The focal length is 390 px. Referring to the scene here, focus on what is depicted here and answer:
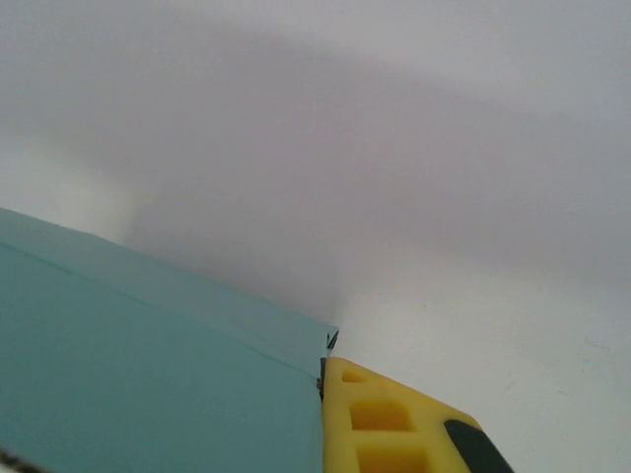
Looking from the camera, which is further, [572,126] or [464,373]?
[572,126]

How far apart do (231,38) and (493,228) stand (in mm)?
223

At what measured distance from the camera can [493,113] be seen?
25.3cm

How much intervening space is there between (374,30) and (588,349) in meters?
0.25

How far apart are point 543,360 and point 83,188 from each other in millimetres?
310

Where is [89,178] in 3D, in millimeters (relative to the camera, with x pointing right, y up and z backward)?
(-156, 39, -260)

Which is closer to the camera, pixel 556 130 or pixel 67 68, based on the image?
pixel 556 130

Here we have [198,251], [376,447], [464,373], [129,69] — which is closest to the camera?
[376,447]

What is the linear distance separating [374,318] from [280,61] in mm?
186

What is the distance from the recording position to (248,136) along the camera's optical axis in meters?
0.26

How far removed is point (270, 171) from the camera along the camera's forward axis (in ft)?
0.83

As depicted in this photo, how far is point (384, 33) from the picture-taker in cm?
26.9

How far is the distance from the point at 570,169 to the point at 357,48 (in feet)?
0.53

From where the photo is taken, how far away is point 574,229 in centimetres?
23.5

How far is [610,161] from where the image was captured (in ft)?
0.79

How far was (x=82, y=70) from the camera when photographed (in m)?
0.28

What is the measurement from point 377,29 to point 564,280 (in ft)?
0.68

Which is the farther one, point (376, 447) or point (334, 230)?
point (334, 230)

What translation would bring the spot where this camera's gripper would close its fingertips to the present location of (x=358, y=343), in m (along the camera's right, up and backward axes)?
(0.023, -0.028, -0.135)

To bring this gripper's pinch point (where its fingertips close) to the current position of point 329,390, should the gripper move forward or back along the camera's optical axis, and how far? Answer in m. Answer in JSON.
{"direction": "back", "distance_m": 0.019}

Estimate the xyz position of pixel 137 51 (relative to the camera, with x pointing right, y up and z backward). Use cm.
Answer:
(-13.1, 13.4, -27.8)

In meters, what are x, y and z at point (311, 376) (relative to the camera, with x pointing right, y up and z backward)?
(-0.001, -0.030, -0.082)

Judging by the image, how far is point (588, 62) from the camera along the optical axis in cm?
25.6

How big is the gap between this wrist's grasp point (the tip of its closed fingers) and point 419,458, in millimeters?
38

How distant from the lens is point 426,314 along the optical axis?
230mm

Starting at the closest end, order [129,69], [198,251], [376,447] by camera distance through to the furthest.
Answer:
[376,447] < [198,251] < [129,69]

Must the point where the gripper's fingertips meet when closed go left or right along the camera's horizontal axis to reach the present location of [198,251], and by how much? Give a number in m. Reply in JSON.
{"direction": "left", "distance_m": 0.077}
